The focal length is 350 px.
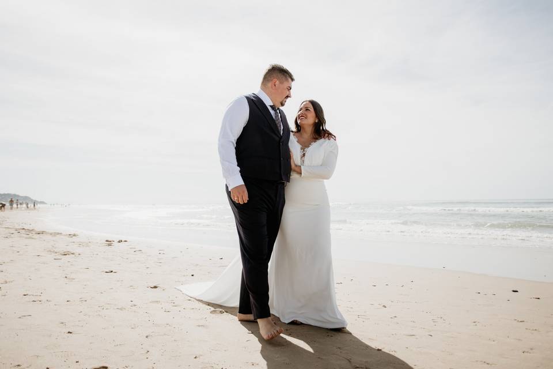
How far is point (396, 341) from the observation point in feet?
9.27

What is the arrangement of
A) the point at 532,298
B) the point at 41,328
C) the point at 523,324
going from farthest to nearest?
the point at 532,298
the point at 523,324
the point at 41,328

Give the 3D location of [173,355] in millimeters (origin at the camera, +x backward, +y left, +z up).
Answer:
(-2367, 697, -1151)

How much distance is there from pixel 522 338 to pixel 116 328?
3.33m

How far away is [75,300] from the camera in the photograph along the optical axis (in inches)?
139

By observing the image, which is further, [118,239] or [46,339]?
[118,239]

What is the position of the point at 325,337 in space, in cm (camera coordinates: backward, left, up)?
(-288, -40, -125)

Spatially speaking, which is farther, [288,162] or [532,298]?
[532,298]

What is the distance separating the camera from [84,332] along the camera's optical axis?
105 inches

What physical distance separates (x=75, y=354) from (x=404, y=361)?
220 cm

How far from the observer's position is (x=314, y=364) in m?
2.32

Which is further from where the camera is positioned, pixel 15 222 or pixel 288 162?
pixel 15 222

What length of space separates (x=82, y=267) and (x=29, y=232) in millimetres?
7914

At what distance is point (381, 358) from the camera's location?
2.47 m

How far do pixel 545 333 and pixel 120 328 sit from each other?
11.9ft

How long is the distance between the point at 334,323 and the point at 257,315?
29.0 inches

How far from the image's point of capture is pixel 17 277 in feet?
14.6

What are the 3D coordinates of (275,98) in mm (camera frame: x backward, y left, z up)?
(-2969, 7, 723)

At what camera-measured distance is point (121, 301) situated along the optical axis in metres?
3.57

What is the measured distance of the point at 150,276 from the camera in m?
5.05

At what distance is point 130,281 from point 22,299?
1283 millimetres

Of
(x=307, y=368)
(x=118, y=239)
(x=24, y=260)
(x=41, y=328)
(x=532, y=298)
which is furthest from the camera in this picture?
(x=118, y=239)

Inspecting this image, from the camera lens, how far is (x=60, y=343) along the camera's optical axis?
2.46 meters
